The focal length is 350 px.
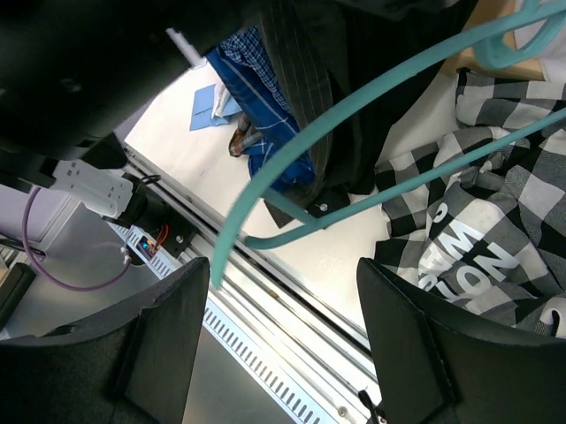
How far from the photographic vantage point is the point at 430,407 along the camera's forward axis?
2.91 inches

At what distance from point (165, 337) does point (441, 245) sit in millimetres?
384

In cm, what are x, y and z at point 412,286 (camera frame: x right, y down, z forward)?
(3.7, 2.1, 10.1)

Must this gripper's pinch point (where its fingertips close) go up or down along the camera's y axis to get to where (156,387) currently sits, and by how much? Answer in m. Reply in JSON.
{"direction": "down", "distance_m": 0.024}

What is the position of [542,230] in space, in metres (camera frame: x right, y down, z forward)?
(0.285, 0.017, 0.381)

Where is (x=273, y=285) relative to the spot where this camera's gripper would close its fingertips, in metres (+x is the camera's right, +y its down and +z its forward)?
(-0.019, 0.092, 0.402)

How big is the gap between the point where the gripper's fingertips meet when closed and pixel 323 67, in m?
0.29

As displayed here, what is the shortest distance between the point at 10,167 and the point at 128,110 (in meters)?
0.29

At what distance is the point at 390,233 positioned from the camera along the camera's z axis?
1.583 feet

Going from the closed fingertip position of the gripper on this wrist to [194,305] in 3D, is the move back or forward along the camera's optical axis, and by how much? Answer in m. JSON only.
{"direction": "back", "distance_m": 0.026}

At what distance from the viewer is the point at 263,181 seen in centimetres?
15.5

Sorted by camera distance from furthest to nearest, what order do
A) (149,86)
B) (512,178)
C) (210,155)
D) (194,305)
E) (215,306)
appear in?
1. (210,155)
2. (215,306)
3. (512,178)
4. (194,305)
5. (149,86)

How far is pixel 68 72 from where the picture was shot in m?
0.08

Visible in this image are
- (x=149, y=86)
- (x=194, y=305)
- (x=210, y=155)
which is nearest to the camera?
(x=149, y=86)

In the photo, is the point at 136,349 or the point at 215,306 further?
the point at 215,306

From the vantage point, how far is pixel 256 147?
0.61 m

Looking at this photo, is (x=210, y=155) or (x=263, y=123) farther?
(x=210, y=155)

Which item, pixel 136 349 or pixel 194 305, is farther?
pixel 194 305

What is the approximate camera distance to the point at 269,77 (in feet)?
1.27

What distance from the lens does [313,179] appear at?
1.862ft

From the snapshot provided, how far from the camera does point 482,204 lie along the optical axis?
1.261 ft

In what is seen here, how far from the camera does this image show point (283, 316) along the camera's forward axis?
0.53 metres

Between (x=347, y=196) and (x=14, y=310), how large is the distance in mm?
801

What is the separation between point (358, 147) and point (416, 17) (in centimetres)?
15.0

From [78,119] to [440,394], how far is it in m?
0.11

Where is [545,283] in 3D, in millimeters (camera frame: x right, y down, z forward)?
(271, 72, 359)

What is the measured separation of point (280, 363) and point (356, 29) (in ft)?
1.43
